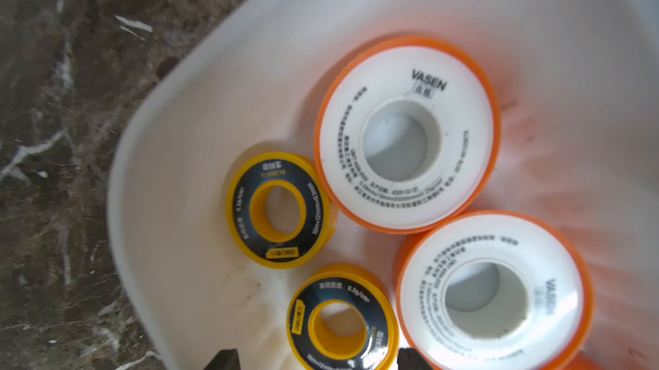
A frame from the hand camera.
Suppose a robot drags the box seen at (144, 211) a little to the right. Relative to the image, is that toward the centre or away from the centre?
toward the centre
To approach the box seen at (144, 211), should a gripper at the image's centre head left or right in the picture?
left
